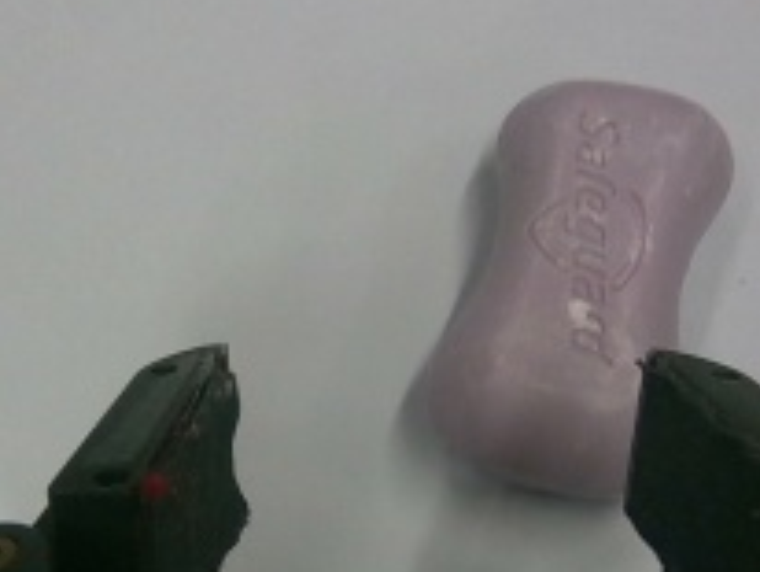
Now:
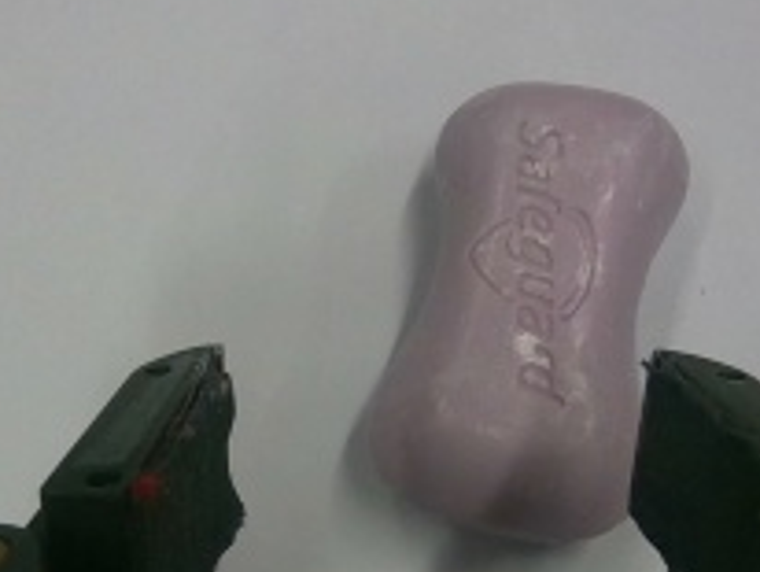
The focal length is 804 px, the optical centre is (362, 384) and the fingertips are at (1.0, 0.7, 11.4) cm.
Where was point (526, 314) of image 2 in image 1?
[580, 284]
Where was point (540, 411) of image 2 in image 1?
[591, 371]
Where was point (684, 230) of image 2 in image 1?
[727, 222]
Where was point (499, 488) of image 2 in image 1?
[549, 442]
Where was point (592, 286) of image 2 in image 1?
[641, 261]
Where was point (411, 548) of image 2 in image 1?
[463, 498]
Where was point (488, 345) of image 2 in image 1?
[544, 310]
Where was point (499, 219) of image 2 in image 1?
[557, 199]
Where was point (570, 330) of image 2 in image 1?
[620, 300]
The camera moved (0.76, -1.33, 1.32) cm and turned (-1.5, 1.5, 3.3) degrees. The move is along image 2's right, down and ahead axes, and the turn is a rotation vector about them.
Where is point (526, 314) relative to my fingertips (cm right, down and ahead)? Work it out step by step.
Same point in image 1: (580, 284)
Lens distortion: small
Without the rotation = (580, 284) rotated by (1.5, -1.5, -3.3) degrees = (552, 252)
Shift in y = 252 − 314 = -62 px
Pixels from centre = 252 − 384 = -132 px
Depth = (focal length × move down − pixels from centre × move ahead) / shift = (804 × (-1.33) − (-132) × 1.32) / (-62) = (-1069.32 − (-174.24)) / (-62) = -895.08 / (-62) = 14.4 cm
Right of the camera = (x − centre x) × depth / focal length = (526 − 362) × 14.4 / 804 = 2.9 cm
Down from the camera = (y − centre y) × depth / focal length = (314 − 384) × 14.4 / 804 = -1.3 cm
Offset = (right, down, depth) − fingertips = (2.9, -1.3, 14.4) − (1.0, 0.7, 11.4) = (1.9, -2.0, 3.0) cm
Would the fingertips close on that exact spot? no
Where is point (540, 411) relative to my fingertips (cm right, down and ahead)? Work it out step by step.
Same point in image 1: (591, 371)
Lens distortion: small
Without the rotation = (591, 371) rotated by (1.5, -1.5, -3.3) degrees = (567, 338)
Shift in y = 338 − 411 = -73 px
Pixels from centre = 338 − 384 = -46 px
Depth = (focal length × move down − pixels from centre × move ahead) / shift = (804 × (-1.33) − (-46) × 1.32) / (-73) = (-1069.32 − (-60.72)) / (-73) = -1008.6 / (-73) = 13.8 cm
Right of the camera = (x − centre x) × depth / focal length = (540 − 362) × 13.8 / 804 = 3.1 cm
Down from the camera = (y − centre y) × depth / focal length = (411 − 384) × 13.8 / 804 = 0.5 cm
Offset = (right, down, depth) − fingertips = (3.1, 0.5, 13.8) − (1.0, 0.7, 11.4) = (2.1, -0.2, 2.4) cm
Would the fingertips close on that exact spot? no
